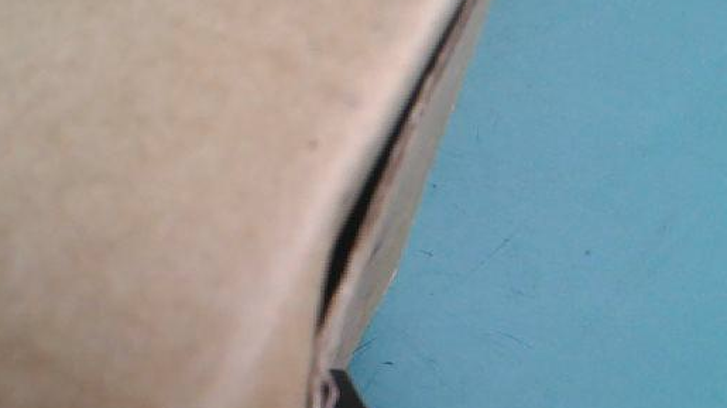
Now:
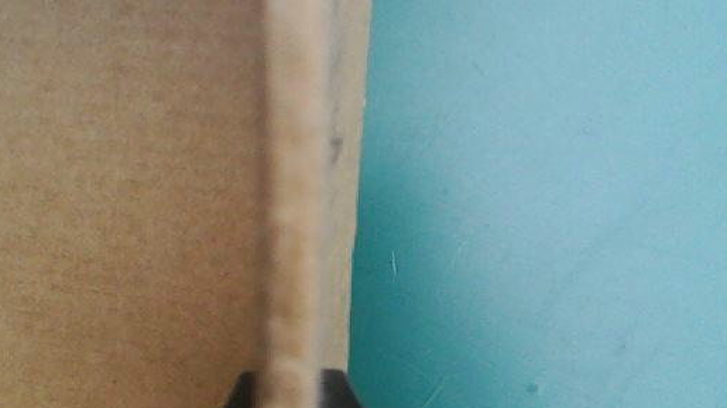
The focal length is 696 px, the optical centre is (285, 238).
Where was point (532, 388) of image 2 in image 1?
[588, 253]
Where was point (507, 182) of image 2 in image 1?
[583, 81]
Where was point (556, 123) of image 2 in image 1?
[629, 40]
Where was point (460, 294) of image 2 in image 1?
[532, 167]
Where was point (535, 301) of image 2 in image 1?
[596, 181]
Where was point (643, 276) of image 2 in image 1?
[686, 172]
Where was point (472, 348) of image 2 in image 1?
[537, 213]
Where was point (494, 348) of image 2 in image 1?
[556, 215]
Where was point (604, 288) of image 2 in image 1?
[654, 178]
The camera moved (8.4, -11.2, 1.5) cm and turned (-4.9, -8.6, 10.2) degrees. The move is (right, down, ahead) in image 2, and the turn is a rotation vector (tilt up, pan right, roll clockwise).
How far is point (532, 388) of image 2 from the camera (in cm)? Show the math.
Match in image 1: (588, 253)
Lens distortion: small
Corrected for the turn = (588, 253) rotated by (4.9, 8.6, -10.2) degrees = (716, 124)
Shift in y = 124 - 388 = -264 px
Pixels from centre = 124 - 238 = -114 px
Depth = (focal length · move down - pixels from centre · move ahead) / shift = (696 · (-11.2) - (-114) · 1.5) / (-264) = (-7795.2 - (-171)) / (-264) = -7624.2 / (-264) = 28.9 cm
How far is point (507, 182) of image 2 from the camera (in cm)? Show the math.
Match in image 1: (583, 81)
Lens distortion: small
Corrected for the turn = (583, 81) rotated by (4.9, 8.6, -10.2) degrees = (683, -64)
Shift in y = -64 - 182 = -246 px
Pixels from centre = -64 - 238 = -302 px
Depth = (focal length · move down - pixels from centre · move ahead) / shift = (696 · (-11.2) - (-302) · 1.5) / (-246) = (-7795.2 - (-453)) / (-246) = -7342.2 / (-246) = 29.8 cm
